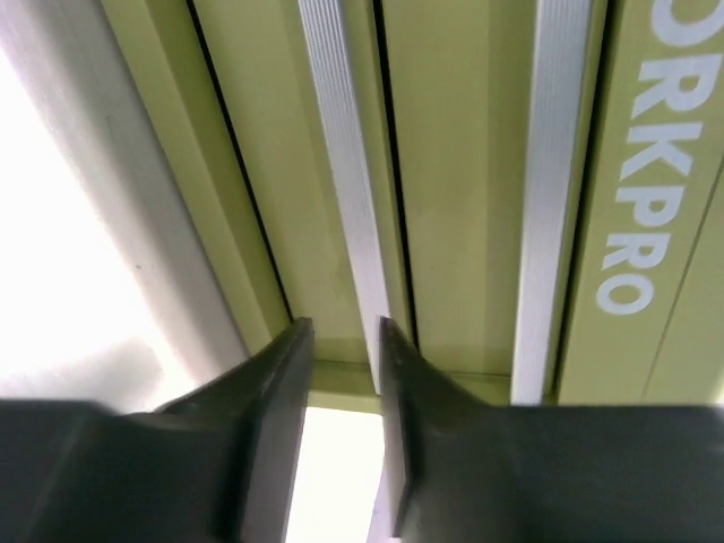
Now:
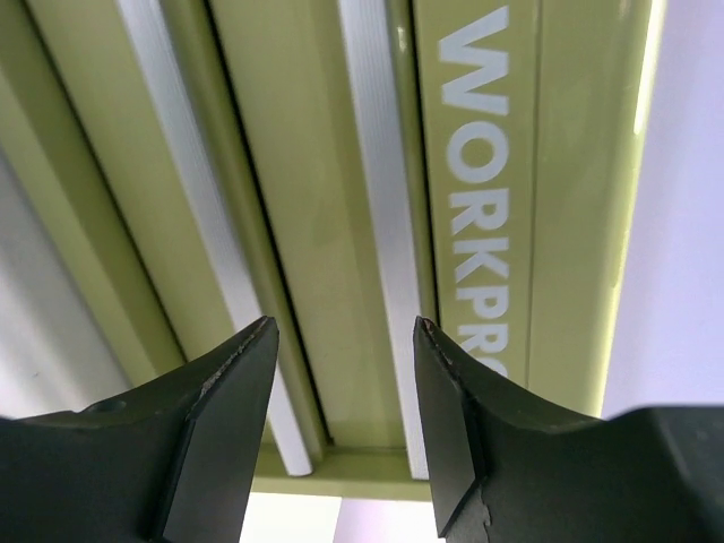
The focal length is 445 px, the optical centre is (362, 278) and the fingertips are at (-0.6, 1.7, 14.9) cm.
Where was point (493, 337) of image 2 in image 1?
[649, 250]
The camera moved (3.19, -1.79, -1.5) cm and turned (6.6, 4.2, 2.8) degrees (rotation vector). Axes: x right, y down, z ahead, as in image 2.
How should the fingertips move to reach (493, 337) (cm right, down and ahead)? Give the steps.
In image 1: (649, 250)
Lens distortion: small
Without the rotation = (649, 250) rotated by (-6.6, -4.2, -2.8) degrees = (604, 289)
Shift in x = 604 − 493 = 111 px
Pixels from centre = 604 − 362 = 242 px
Depth = (focal length × move right − pixels from centre × move ahead) ÷ shift = (445 × 3.19 − 242 × (-1.5)) ÷ 111 = (1419.55 − (-363)) ÷ 111 = 1782.55 ÷ 111 = 16.1 cm
Right of the camera = (x − centre x) × depth ÷ focal length = (493 − 362) × 16.1 ÷ 445 = 4.7 cm
Down from the camera = (y − centre y) × depth ÷ focal length = (337 − 278) × 16.1 ÷ 445 = 2.1 cm
From the fingertips = (right, down, depth) − fingertips = (4.7, 2.1, 16.1) − (-0.6, 1.7, 14.9) = (5.3, 0.4, 1.2) cm
Would closing now pinch that exact spot? no
